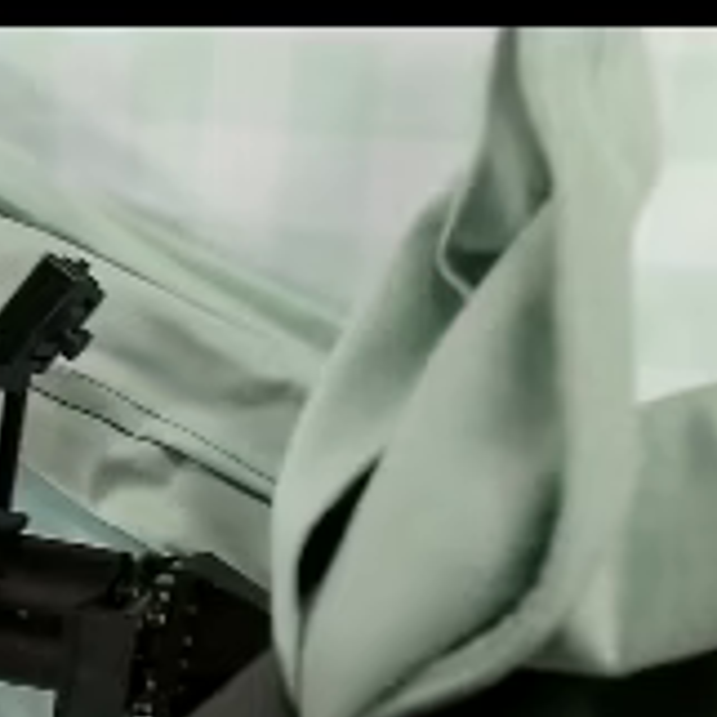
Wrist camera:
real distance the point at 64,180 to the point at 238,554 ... 7.7 inches
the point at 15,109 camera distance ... 19.7 inches
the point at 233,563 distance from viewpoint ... 18.1 inches
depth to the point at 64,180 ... 19.2 inches
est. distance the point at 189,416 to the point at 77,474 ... 2.6 inches
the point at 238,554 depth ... 18.1 inches
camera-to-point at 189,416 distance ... 18.6 inches
